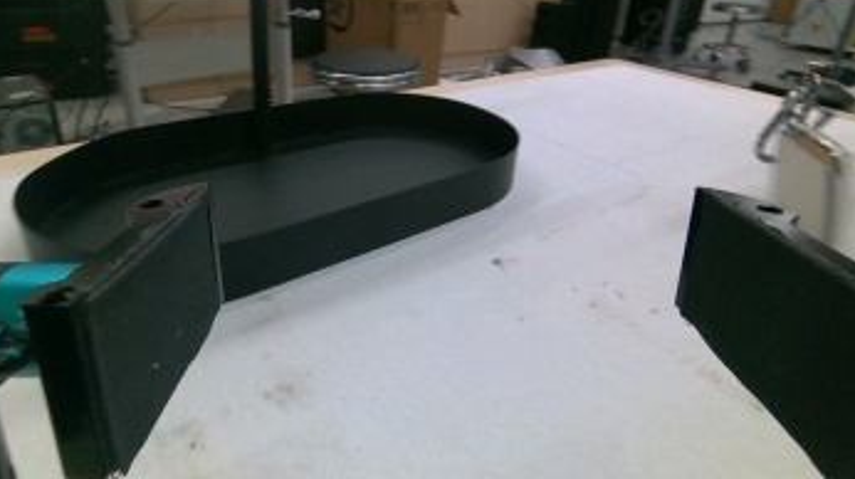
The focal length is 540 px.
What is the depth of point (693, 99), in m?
0.57
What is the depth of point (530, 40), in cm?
346.7
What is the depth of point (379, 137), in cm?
42.6
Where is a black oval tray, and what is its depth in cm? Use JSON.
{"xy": [374, 164], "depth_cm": 38.0}
